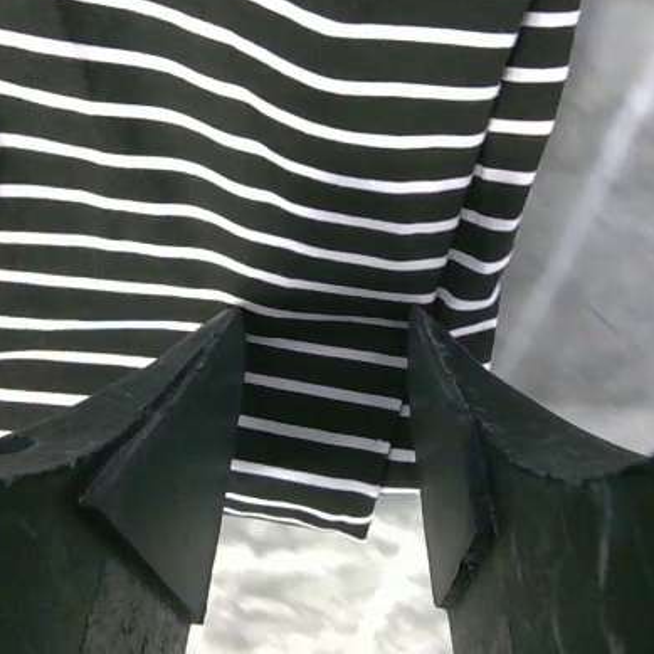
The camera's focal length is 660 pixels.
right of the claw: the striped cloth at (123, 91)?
No.

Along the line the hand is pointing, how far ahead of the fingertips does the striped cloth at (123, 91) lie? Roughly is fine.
3cm.

